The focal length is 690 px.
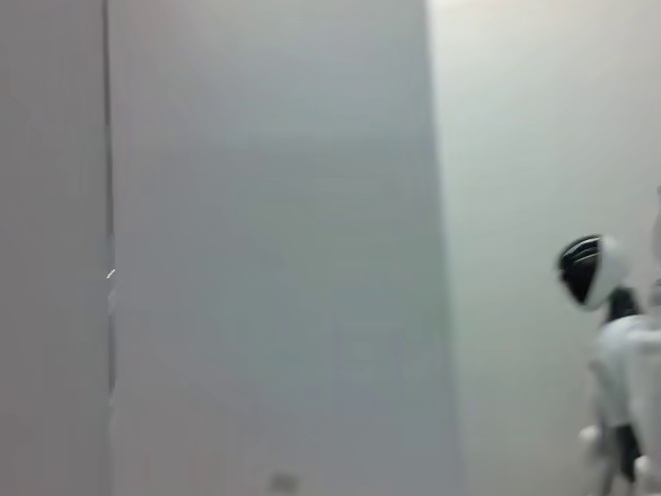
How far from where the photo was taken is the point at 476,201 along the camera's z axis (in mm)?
2515

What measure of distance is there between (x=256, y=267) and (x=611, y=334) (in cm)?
132.8

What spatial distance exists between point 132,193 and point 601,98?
7.006 ft

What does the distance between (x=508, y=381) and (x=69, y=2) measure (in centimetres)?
205.1

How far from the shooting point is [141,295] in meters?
0.80

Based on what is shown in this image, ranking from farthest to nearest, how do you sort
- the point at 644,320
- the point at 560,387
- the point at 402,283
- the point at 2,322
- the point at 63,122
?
the point at 560,387
the point at 644,320
the point at 402,283
the point at 63,122
the point at 2,322

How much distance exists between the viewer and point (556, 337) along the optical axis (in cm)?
241.2

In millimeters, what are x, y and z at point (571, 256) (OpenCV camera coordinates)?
(666, 24, 1919)

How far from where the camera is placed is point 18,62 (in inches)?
24.94

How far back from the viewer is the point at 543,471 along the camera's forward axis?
238.1cm

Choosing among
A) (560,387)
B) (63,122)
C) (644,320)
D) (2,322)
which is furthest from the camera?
(560,387)

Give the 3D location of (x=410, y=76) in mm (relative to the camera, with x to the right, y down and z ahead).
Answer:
(91, -196, 789)

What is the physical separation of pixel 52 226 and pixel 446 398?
17.69 inches

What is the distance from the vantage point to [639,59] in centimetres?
250.9

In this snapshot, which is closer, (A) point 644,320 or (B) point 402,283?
(B) point 402,283

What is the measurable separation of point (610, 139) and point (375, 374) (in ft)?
6.66

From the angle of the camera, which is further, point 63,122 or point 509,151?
point 509,151

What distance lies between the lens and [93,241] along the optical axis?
30.21 inches

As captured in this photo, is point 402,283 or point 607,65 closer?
point 402,283

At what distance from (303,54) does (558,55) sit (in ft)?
6.57

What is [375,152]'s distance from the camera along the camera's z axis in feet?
2.58

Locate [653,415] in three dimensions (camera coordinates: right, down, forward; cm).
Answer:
(76.6, 39.8, 165.0)

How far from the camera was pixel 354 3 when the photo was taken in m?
0.81
